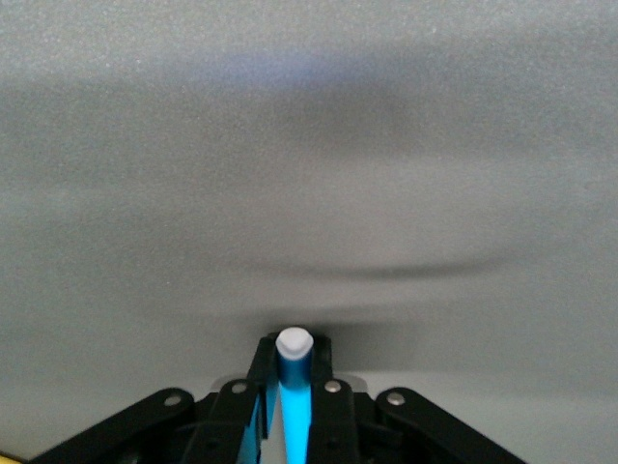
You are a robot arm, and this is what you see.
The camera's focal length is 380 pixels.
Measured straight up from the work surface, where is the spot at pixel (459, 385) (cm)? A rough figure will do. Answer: 0 cm.
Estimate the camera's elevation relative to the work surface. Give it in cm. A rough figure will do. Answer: 12 cm.
